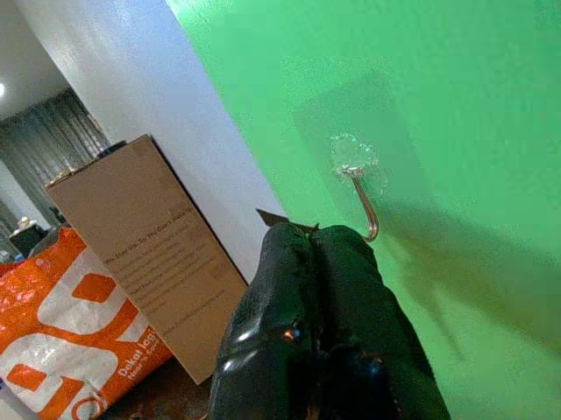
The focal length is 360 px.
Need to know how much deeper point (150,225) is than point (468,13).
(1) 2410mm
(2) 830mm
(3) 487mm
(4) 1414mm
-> 3
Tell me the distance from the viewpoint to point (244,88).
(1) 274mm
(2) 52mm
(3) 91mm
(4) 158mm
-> 4
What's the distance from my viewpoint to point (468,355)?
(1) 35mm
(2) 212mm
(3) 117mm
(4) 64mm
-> 3
